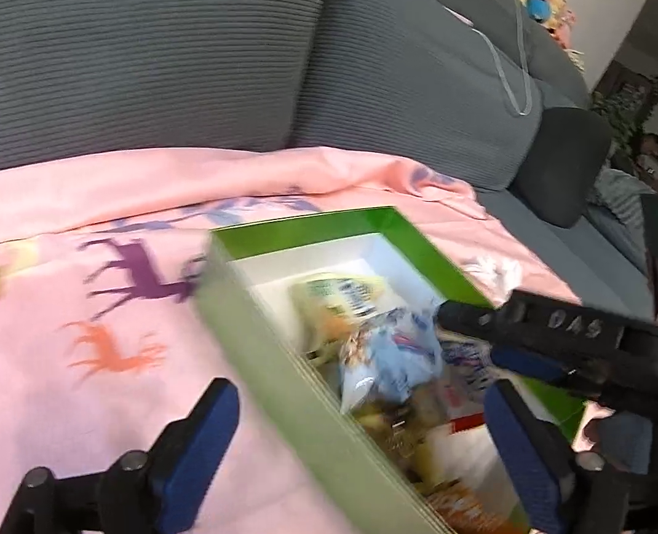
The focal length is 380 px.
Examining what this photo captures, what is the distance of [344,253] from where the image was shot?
14.86 inches

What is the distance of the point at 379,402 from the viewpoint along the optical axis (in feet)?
0.722

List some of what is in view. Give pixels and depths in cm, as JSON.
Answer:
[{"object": "silver-blue peanut packet", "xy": [389, 357], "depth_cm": 22.2}]

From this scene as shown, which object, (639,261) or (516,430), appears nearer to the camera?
(516,430)

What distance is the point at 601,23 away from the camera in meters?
1.185

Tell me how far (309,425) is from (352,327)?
3.51 inches

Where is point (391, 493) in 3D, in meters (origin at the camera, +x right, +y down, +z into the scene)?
(0.029, 0.113, 0.163)

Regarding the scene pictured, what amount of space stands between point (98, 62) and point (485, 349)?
17.34 inches

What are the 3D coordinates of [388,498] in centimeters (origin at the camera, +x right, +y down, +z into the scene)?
(2.8, 11.8, 16.6)

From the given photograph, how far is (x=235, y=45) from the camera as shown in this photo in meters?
0.368

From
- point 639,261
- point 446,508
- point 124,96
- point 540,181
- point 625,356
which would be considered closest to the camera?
point 625,356

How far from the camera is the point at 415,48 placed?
502mm

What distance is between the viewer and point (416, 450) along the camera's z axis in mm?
229

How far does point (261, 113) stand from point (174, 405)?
0.371 meters

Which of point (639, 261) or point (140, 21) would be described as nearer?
point (140, 21)

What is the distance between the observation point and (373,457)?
167 millimetres

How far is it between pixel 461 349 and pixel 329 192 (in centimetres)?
28.5

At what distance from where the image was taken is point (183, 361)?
9.83 inches
